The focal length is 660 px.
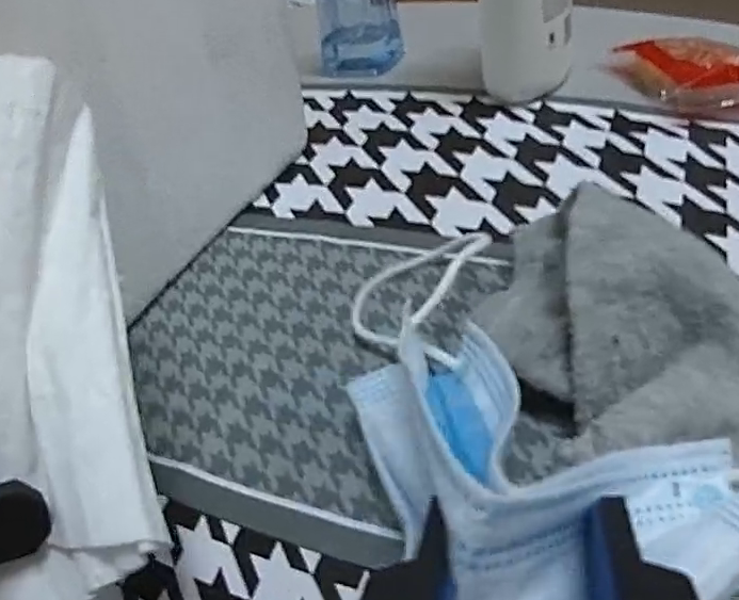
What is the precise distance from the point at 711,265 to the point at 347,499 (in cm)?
11.4

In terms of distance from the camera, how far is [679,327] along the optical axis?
0.495 ft

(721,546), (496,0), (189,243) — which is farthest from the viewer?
(496,0)

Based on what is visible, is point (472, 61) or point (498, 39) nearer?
point (498, 39)

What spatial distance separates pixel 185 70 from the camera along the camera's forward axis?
0.729 ft

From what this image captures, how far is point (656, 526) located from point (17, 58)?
0.187 meters

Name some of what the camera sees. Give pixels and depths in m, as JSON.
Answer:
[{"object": "face mask", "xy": [527, 528], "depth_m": 0.113}]

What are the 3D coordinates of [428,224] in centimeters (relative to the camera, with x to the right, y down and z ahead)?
(2.1, -2.8, 24.2)

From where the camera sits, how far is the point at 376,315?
20.9 cm

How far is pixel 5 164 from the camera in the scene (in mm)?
137

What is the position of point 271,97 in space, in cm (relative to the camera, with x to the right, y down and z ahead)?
(-4.5, -8.6, 26.9)

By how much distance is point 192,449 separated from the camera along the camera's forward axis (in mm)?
184

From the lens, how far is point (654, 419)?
136 millimetres

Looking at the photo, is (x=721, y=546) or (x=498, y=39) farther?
(x=498, y=39)

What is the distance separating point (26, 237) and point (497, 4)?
226 millimetres

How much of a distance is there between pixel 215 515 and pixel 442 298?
97mm

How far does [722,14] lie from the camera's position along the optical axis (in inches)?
95.27

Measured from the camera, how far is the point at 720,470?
0.384 feet
